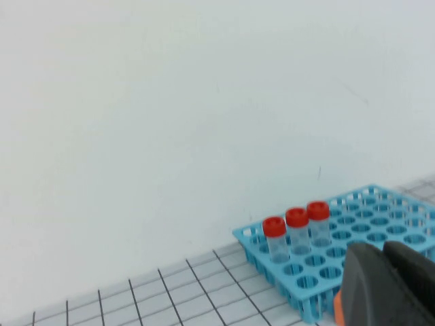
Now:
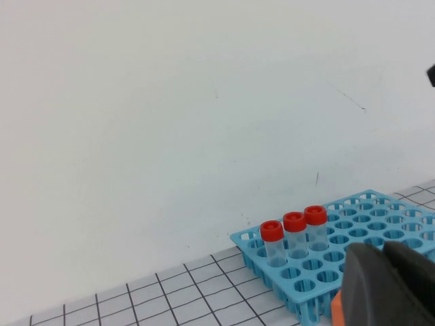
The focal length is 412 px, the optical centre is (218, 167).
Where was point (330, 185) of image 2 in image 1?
[333, 180]
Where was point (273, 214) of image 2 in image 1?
[275, 208]
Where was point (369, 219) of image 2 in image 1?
[372, 214]
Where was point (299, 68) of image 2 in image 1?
[301, 61]
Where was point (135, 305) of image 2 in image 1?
[138, 301]
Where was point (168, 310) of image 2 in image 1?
[171, 306]
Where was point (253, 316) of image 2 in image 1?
[256, 312]
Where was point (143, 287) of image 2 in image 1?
[146, 283]
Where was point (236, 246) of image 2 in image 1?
[239, 242]
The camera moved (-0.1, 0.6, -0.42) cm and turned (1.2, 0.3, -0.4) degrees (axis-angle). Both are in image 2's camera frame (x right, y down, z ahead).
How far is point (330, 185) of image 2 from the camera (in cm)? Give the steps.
Same point in image 1: (333, 180)
Lens distortion: small
With the camera's turn undone = (333, 180) rotated by (-1.2, -0.3, 0.4) degrees = (331, 189)
Shift in y = 189 - 185 = 4 px, too small to triangulate
Estimated depth ≈ 72.8 cm
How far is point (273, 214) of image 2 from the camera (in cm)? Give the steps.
Same point in image 1: (275, 208)
Lens distortion: small
With the camera's turn undone = (275, 208) rotated by (-1.2, -0.3, 0.4) degrees = (273, 217)
Shift in y = 217 - 214 = 3 px, too small to triangulate
Estimated depth ≈ 69.8 cm
